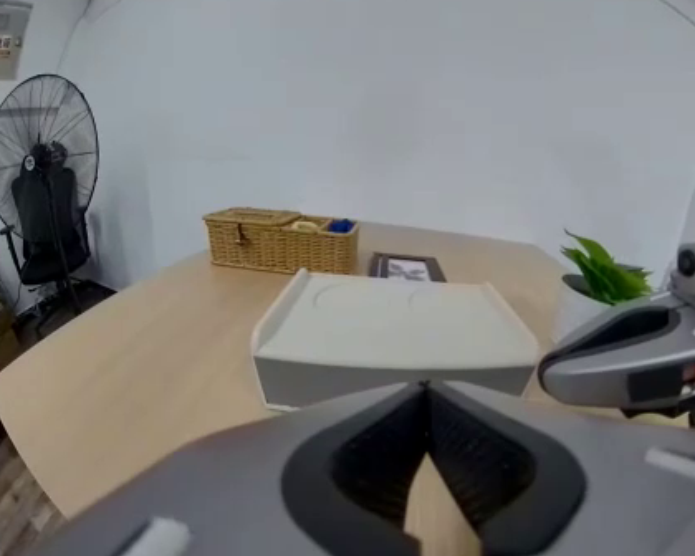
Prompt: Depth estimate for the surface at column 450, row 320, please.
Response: 23.2 cm

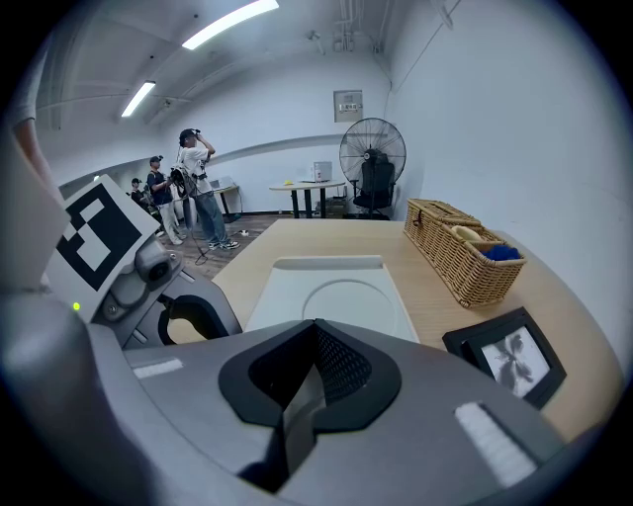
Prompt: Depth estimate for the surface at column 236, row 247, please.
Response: 206.4 cm

